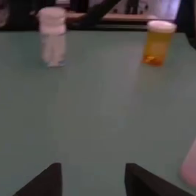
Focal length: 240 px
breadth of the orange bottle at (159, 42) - 39 millimetres.
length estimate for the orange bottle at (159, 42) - 73 millimetres.
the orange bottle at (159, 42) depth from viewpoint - 394 millimetres.
